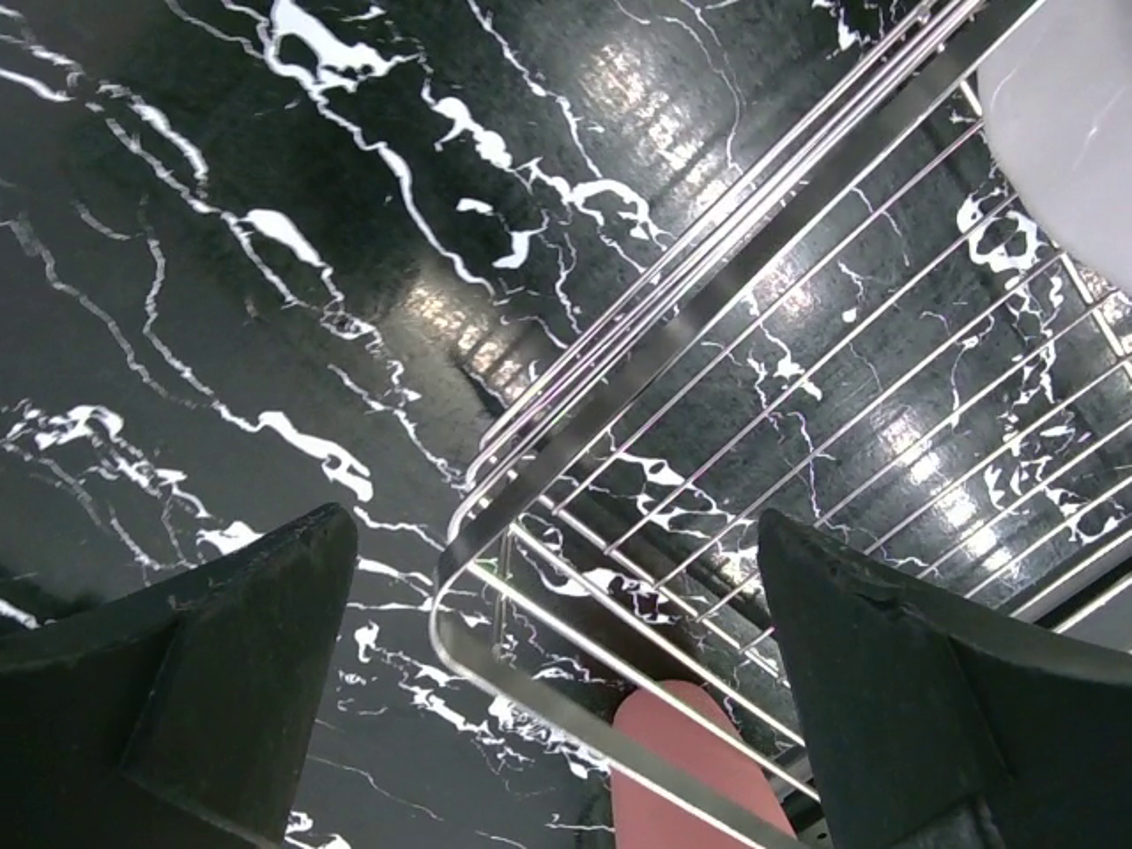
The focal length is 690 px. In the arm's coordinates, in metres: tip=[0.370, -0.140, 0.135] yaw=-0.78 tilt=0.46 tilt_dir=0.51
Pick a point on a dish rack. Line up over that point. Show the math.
Dish rack: at (611, 490)
Where the gripper would land: (519, 350)
Gap right in the image ≈ 0.038 m
Gap up in the image ≈ -0.064 m
Image right, in the arm's axes = (cos(yaw), sin(yaw)) = (cos(-0.78), sin(-0.78)) = (0.711, -0.703)
Image up, in the arm's axes = (-sin(yaw), cos(yaw)) = (0.703, 0.711)
Move = gap right · image right + gap up · image up = 0.038 · (0.711, -0.703) + (-0.064) · (0.703, 0.711) = (-0.018, -0.072) m
Target = tip + move = (0.370, -0.140) + (-0.018, -0.072) = (0.352, -0.212) m
Length of the move = √((-0.018)² + (-0.072)²) = 0.074 m
Lined up before the move (within 0.02 m)? 0.074 ≥ 0.02, so no
